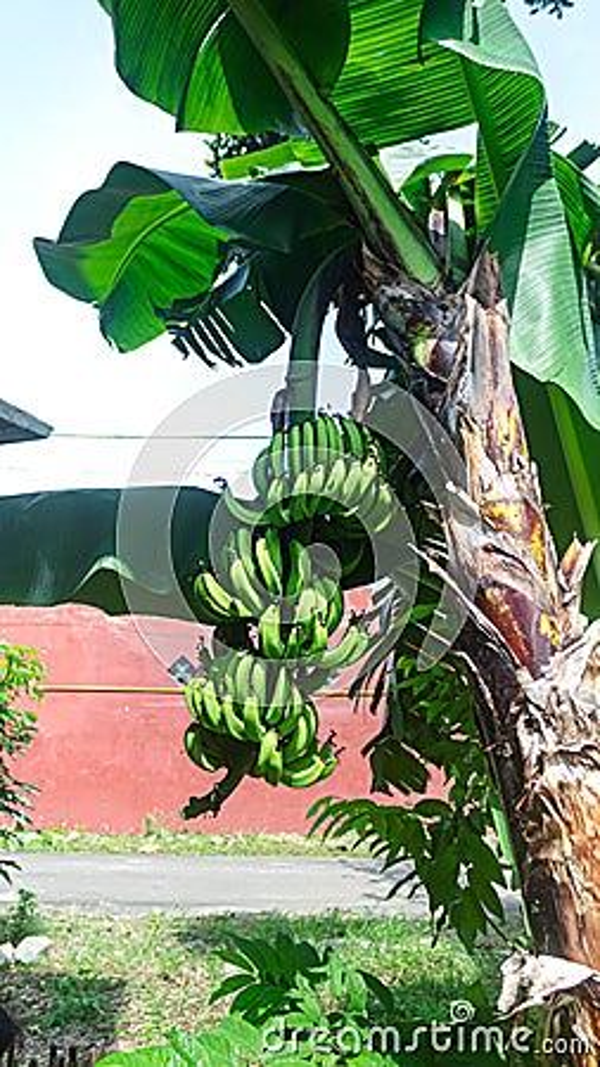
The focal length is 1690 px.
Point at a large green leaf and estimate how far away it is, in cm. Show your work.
Location: (179, 247)
Edges: (43, 269), (347, 224)
Apparent size = sqrt((347 - 43)^2 + (269 - 224)^2) = 307 px
Real size ≈ 71.2 cm
Depth = focal length * real size / apparent size = 1690 * 71.2 / 307 = 391.9 cm
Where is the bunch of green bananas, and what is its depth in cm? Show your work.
Location: (285, 610)
Edges: (214, 809), (337, 416)
Apparent size = sqrt((337 - 214)^2 + (809 - 416)^2) = 412 px
Real size ≈ 77.9 cm
Depth = focal length * real size / apparent size = 1690 * 77.9 / 412 = 319.5 cm
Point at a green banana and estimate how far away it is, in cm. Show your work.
Location: (269, 565)
Edges: (262, 537), (276, 596)
Apparent size = sqrt((276 - 262)^2 + (596 - 537)^2) = 61 px
Real size ≈ 11.3 cm
Depth = focal length * real size / apparent size = 1690 * 11.3 / 61 = 313.1 cm
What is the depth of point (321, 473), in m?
3.174
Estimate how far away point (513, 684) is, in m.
3.020
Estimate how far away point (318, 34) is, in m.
3.388
